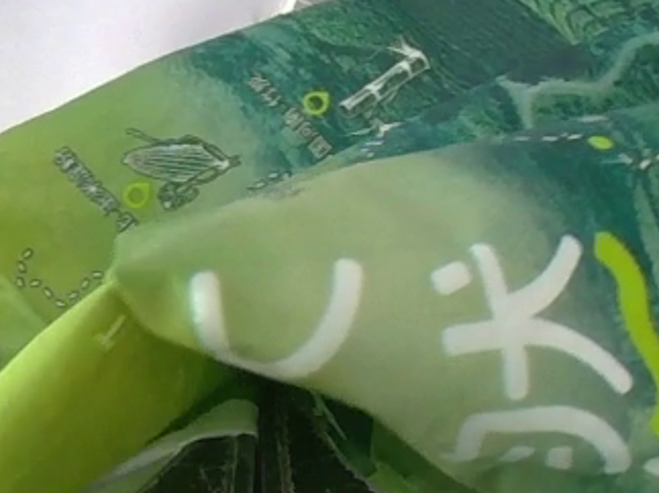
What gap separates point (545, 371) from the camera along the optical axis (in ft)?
0.326

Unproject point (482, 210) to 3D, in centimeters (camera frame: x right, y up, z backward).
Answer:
(1.8, 0.4, -10.5)

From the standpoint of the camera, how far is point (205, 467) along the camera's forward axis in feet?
0.323

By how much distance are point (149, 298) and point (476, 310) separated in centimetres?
3.7

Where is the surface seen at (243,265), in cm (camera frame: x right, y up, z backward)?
(-1.0, -0.2, -9.6)

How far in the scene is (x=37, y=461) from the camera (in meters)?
0.103

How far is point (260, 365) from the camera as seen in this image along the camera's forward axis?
3.87 inches

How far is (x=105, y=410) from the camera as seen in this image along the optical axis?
0.106 metres

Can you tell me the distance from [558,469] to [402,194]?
0.037 meters

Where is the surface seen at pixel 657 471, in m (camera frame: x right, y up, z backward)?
(0.038, -0.026, -0.102)

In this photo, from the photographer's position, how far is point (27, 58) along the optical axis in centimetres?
49.8

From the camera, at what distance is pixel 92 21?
1.628ft

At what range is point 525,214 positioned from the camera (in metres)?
0.105

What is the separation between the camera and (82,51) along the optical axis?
0.511 m
